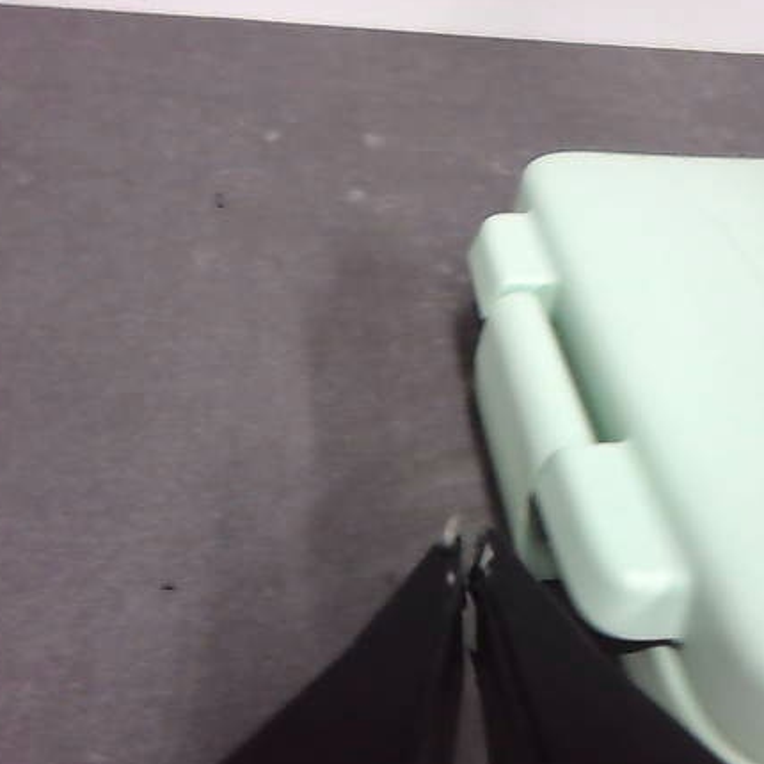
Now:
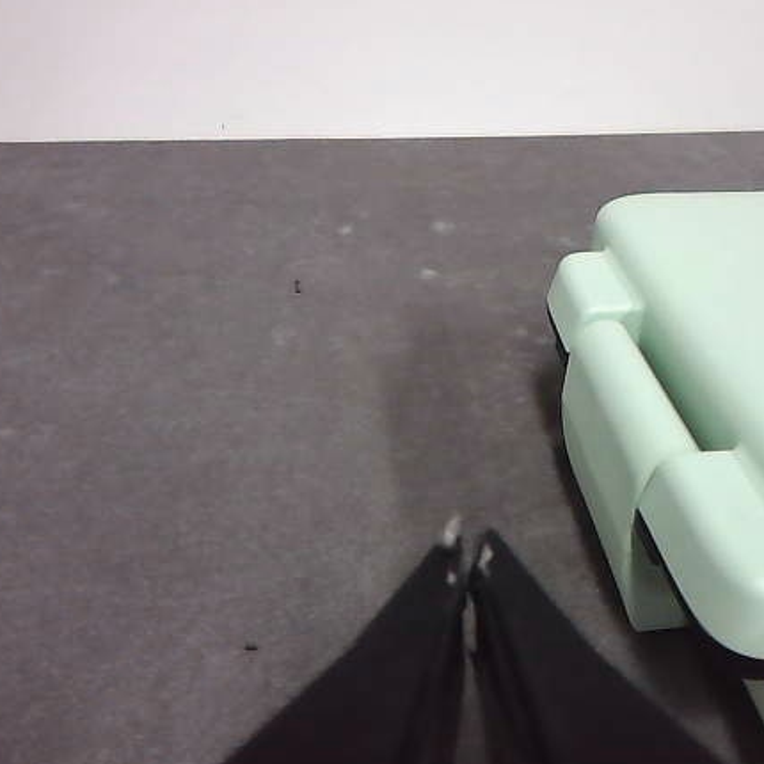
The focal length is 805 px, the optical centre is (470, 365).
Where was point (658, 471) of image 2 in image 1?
[553, 458]
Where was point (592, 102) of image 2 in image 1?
[537, 6]
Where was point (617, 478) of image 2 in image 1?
[519, 453]
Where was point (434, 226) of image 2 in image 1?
[365, 139]
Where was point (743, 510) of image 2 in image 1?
[623, 506]
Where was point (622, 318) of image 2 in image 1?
[537, 290]
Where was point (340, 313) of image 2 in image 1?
[264, 235]
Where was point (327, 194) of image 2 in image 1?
[255, 91]
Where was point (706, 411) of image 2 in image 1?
[604, 398]
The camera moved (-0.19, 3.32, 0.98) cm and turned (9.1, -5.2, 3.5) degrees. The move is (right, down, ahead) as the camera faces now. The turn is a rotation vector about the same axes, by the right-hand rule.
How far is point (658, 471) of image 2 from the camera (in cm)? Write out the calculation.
Same point in image 1: (553, 458)
Lens distortion: small
Without the rotation = (553, 458) rotated by (-9.1, 5.2, -3.5) degrees = (642, 586)
Parallax in y = 586 - 471 = 115 px
Pixels from centre = 586 - 365 = 221 px
Depth = (focal length * move down - pixels from centre * move ahead) / parallax = (805 * 3.32 - 221 * 0.98) / 115 = (2672.6 - 216.58) / 115 = 2456.02 / 115 = 21.4 cm
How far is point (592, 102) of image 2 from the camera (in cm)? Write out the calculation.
Same point in image 1: (537, 6)
Lens distortion: small
Without the rotation = (537, 6) rotated by (-9.1, 5.2, -3.5) degrees = (588, 142)
Parallax in y = 142 - 102 = 40 px
Pixels from centre = 142 - 365 = -223 px
Depth = (focal length * move down - pixels from centre * move ahead) / parallax = (805 * 3.32 - (-223) * 0.98) / 40 = (2672.6 - (-218.54)) / 40 = 2891.14 / 40 = 72.3 cm
